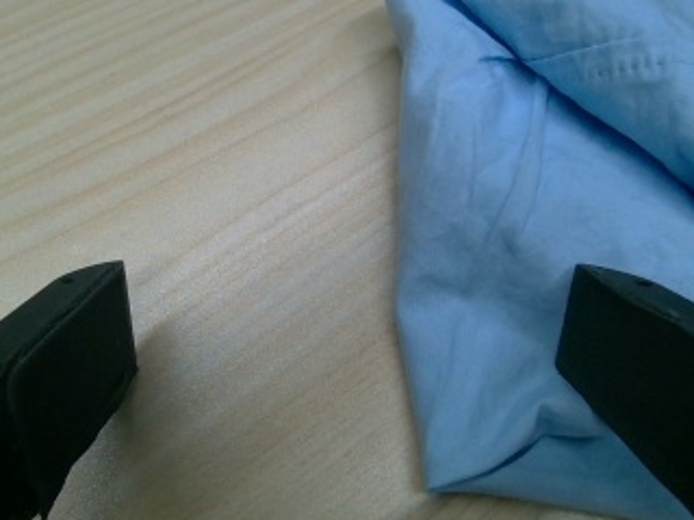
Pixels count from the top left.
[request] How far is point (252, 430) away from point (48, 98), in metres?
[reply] Approximately 0.107 metres.
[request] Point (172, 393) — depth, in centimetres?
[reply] It's 9.4 centimetres away.
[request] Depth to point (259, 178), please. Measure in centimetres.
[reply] About 11.9 centimetres from the camera.
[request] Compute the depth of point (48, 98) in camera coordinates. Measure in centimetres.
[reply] It's roughly 12.4 centimetres from the lens.
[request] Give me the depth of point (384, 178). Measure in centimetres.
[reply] Depth: 12.2 centimetres.
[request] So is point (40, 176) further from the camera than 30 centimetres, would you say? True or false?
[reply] False.
